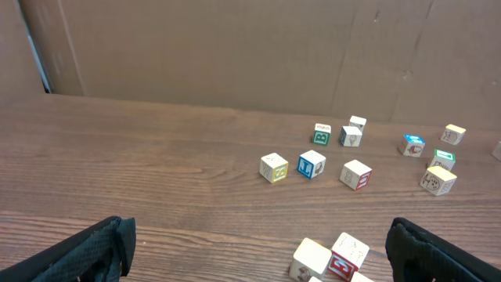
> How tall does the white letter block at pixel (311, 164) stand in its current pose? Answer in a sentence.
It stands 3.2 cm high.
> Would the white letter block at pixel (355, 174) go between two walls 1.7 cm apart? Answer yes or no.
No
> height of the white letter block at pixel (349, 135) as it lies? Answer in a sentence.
It stands 3.3 cm high.
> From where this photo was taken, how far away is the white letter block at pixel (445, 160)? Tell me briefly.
41.9 cm or so.
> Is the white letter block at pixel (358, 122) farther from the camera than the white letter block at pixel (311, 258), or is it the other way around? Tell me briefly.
The white letter block at pixel (358, 122), I'd say.
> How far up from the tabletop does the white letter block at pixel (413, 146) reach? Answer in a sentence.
It stands 3.3 cm high.
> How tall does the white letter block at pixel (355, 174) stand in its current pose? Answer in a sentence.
It's 3.1 cm tall.
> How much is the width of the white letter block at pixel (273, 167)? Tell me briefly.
About 4.8 cm, judging by the image.
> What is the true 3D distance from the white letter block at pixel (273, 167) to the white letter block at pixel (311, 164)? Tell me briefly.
Roughly 6.2 cm.
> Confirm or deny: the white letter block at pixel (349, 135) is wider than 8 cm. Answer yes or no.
No
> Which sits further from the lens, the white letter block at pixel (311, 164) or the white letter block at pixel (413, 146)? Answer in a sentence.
It would be the white letter block at pixel (413, 146).
